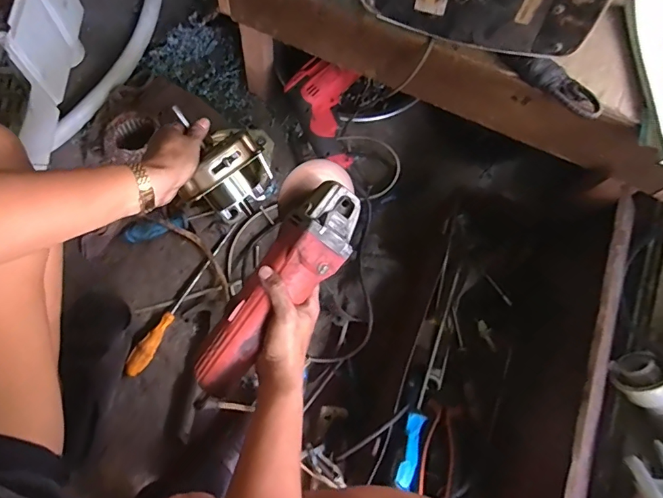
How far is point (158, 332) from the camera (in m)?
0.73
